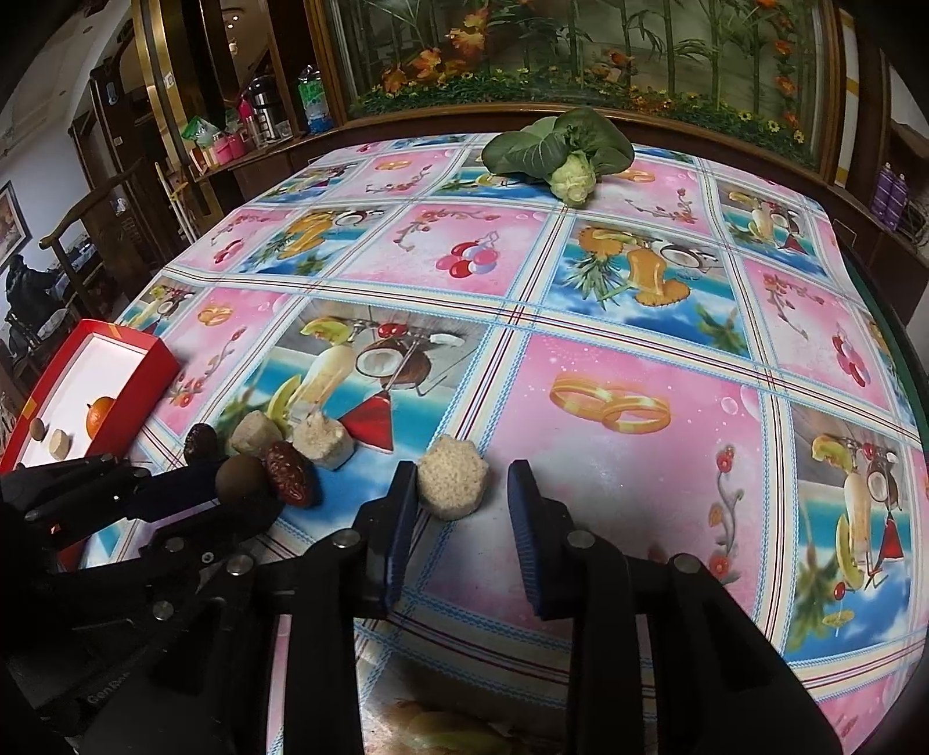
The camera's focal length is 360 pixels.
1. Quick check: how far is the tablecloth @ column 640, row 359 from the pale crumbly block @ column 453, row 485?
4.2 inches
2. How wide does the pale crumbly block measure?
1.0 inches
